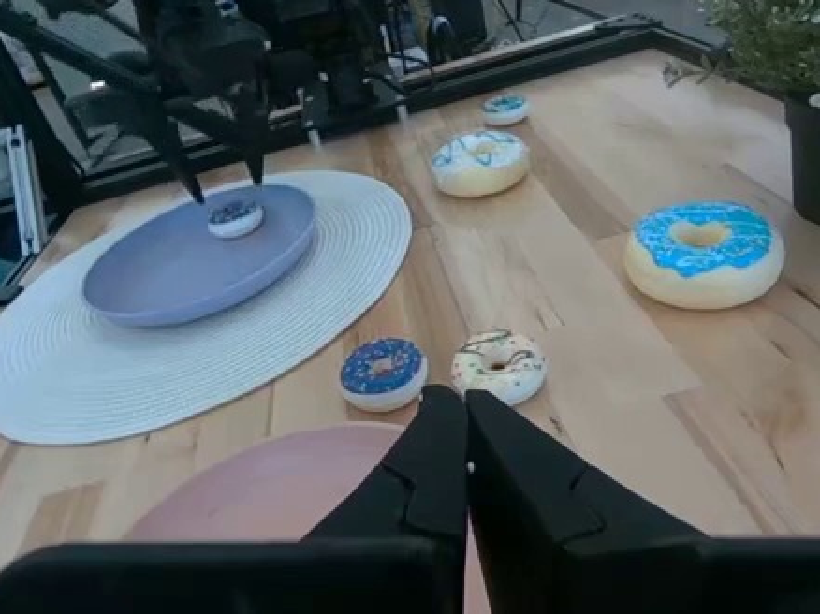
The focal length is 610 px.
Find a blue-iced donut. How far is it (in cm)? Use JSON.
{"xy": [384, 375], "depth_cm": 32.4}
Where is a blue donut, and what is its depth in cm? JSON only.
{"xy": [742, 249], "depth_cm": 31.8}
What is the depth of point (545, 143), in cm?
56.0
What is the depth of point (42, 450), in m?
0.36
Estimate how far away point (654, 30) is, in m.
0.70
